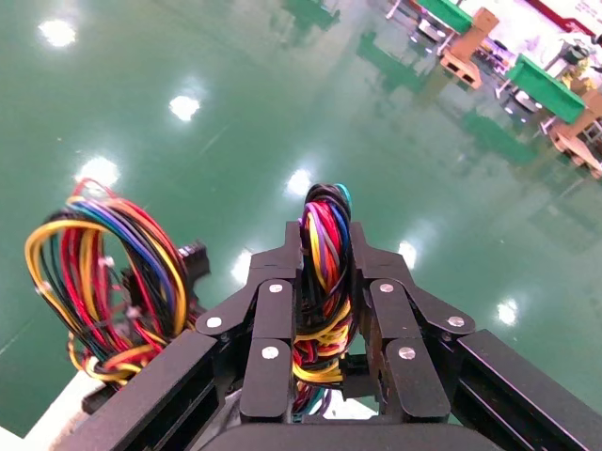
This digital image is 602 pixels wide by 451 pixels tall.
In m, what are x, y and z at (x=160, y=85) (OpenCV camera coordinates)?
(-0.672, -0.667, 1.953)

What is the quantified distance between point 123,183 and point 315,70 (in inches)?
72.89

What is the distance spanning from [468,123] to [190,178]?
2.984m

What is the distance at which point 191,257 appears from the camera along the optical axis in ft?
0.733

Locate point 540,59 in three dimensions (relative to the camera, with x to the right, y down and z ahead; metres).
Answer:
(3.054, -2.120, 5.247)

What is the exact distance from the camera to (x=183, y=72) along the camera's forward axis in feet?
6.925

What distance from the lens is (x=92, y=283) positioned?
0.189 m

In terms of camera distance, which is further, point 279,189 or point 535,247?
point 535,247

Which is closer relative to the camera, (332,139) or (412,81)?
(332,139)

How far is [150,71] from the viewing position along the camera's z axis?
1980mm

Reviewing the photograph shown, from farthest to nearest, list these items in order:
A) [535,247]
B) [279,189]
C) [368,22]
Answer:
[368,22], [535,247], [279,189]

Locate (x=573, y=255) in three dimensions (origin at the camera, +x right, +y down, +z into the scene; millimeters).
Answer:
(2037, 223, 3065)

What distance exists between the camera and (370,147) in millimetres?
2641

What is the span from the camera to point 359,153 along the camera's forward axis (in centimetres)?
252.3

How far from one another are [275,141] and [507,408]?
6.988 feet

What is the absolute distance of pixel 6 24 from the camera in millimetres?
1680

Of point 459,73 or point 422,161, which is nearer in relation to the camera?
point 422,161

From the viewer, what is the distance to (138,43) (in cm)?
206.6

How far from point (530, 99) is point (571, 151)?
84.9cm

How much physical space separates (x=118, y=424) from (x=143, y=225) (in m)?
0.126

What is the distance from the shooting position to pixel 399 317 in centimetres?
9.9

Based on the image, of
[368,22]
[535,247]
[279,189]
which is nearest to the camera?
[279,189]

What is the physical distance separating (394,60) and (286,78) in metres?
1.658
